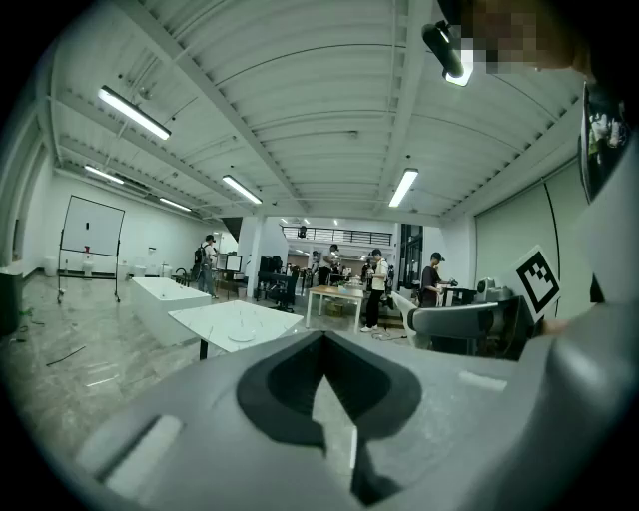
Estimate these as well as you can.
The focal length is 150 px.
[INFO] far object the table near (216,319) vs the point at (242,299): The point at (242,299)
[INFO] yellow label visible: 0
